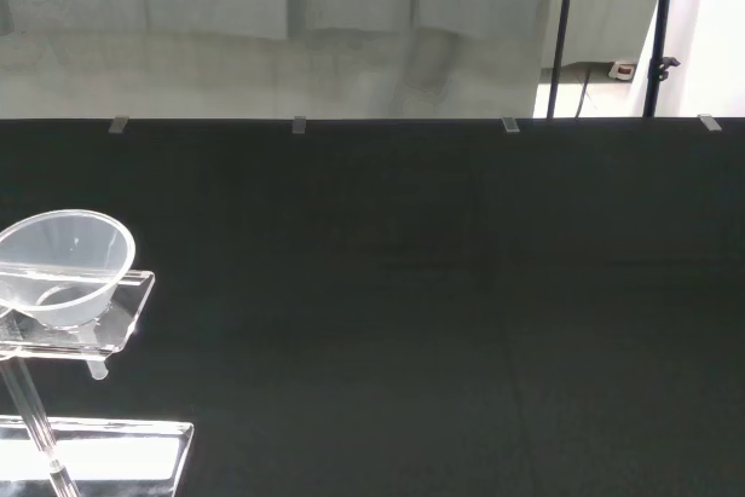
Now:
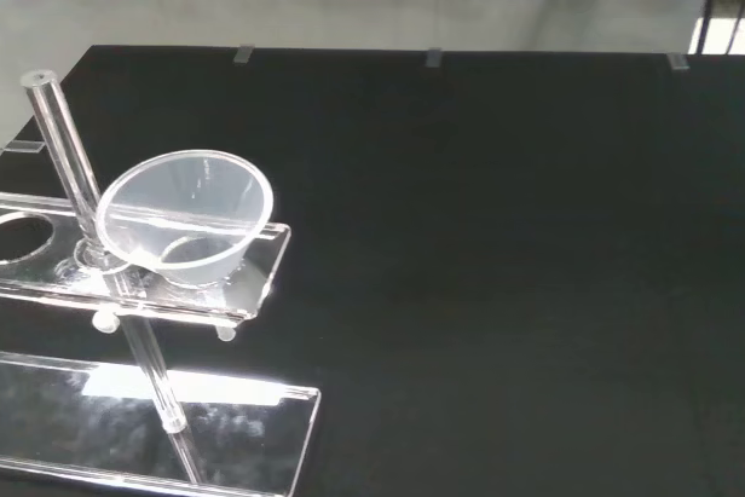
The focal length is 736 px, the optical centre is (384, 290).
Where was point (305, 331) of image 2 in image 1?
[180, 374]
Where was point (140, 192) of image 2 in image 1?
[16, 250]
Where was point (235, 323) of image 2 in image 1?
[104, 357]
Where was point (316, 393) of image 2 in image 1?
[190, 427]
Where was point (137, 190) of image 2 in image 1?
[13, 248]
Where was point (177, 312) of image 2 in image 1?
[51, 351]
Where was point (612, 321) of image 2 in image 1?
[453, 348]
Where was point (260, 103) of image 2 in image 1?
[137, 169]
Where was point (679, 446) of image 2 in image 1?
[506, 448]
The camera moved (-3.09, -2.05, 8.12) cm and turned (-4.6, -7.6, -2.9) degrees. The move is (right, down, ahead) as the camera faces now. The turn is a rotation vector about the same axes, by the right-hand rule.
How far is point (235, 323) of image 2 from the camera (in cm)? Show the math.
Same point in image 1: (104, 357)
Lens distortion: small
Corrected for the turn = (104, 357) rotated by (4.6, 7.6, 2.9) degrees = (210, 285)
Shift in y = 285 − 323 = -38 px
Pixels from centre = 285 − 290 = -5 px
Depth = (focal length × move down − pixels from centre × move ahead) / shift = (736 × (-2.05) − (-5) × 8.12) / (-38) = (-1508.8 − (-40.6)) / (-38) = -1468.2 / (-38) = 38.6 cm
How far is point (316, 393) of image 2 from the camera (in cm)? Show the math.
Same point in image 1: (190, 427)
Lens distortion: small
Corrected for the turn = (190, 427) rotated by (4.6, 7.6, 2.9) degrees = (288, 357)
Shift in y = 357 − 393 = -36 px
Pixels from centre = 357 − 290 = 67 px
Depth = (focal length × move down − pixels from centre × move ahead) / shift = (736 × (-2.05) − 67 × 8.12) / (-36) = (-1508.8 − 544.04) / (-36) = -2052.84 / (-36) = 57.0 cm
